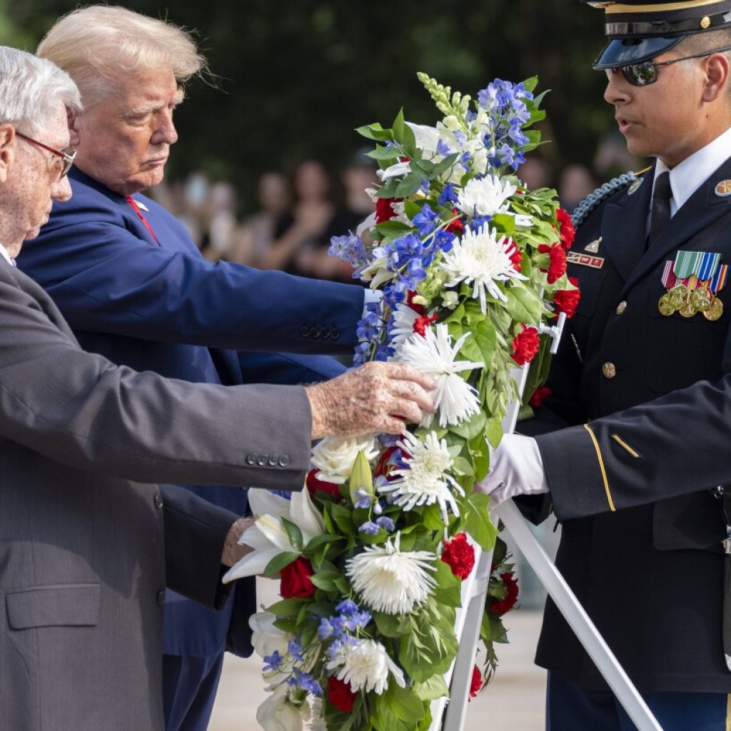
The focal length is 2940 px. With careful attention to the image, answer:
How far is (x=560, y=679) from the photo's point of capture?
7.12 metres

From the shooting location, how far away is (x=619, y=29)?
6871 millimetres

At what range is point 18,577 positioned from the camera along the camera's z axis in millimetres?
5672

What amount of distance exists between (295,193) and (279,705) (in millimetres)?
14962

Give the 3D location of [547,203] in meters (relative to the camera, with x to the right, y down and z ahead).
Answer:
(0.40, -0.35, 6.38)

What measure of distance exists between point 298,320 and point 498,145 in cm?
113

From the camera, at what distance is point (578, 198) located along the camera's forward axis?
1959 centimetres

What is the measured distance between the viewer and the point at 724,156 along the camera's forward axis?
6.84 metres

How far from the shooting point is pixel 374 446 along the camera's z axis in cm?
596

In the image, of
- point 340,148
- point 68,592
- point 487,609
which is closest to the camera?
point 68,592

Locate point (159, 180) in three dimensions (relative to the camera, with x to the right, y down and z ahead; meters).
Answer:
(-0.54, -0.49, 7.78)

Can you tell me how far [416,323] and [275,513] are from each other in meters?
0.53

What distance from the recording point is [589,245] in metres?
7.35

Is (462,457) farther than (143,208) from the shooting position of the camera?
No

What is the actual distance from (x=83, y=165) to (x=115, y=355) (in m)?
0.51

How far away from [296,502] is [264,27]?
2047cm

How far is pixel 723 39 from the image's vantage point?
6.76 m

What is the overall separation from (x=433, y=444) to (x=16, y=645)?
0.91 metres

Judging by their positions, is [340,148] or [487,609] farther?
[340,148]

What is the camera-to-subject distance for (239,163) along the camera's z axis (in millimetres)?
26234

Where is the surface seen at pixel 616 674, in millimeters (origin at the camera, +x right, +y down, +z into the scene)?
(526, 649, 6172)

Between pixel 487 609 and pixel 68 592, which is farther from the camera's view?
pixel 487 609

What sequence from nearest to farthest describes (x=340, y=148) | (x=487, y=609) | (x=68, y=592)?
1. (x=68, y=592)
2. (x=487, y=609)
3. (x=340, y=148)
